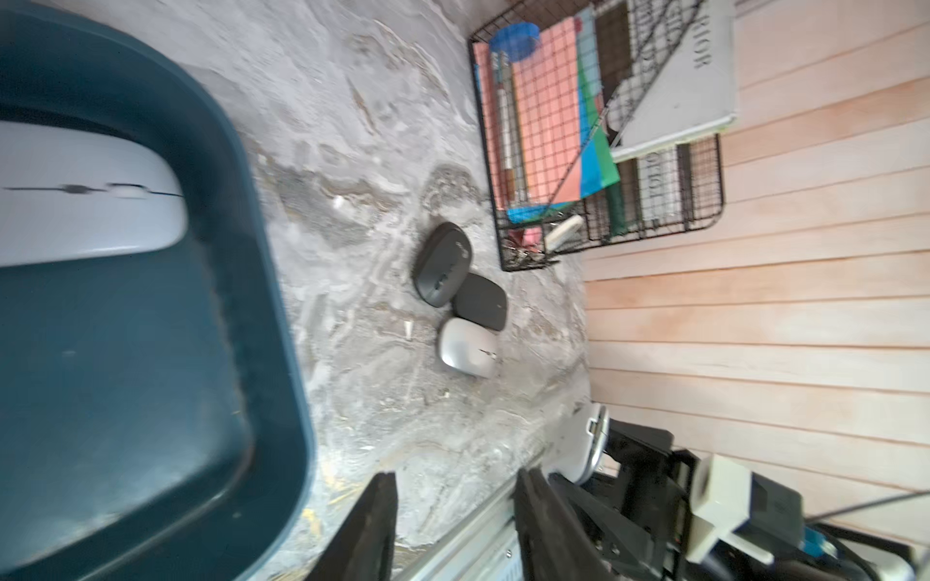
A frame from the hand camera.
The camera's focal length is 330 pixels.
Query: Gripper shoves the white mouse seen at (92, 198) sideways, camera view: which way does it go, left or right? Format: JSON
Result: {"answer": "left"}
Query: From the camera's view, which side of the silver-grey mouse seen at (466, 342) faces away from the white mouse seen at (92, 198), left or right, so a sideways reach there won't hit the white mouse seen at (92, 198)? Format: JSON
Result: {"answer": "right"}
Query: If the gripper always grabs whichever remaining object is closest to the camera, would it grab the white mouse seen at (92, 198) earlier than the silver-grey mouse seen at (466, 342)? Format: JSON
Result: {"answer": "yes"}
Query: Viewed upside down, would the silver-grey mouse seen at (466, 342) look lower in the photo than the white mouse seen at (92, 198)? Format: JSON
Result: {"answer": "no"}
